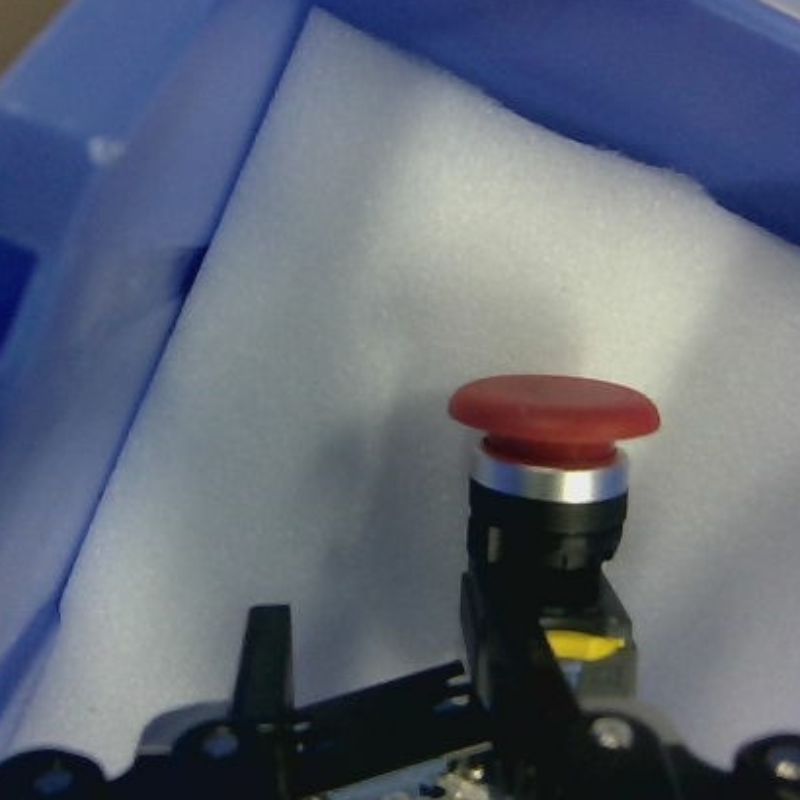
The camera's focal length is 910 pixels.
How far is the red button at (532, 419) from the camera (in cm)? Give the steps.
Physical size ≈ 3.8 cm
Endpoints: (448, 413), (656, 430)
Size in pixels = √((656 - 448)² + (430 - 413)²) = 209 px
Distance = focal length · physical size / size in pixels = 910 · 3.8 / 209 = 16.5 cm
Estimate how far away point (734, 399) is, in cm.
19.8
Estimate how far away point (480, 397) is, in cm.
17.1
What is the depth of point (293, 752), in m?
0.130
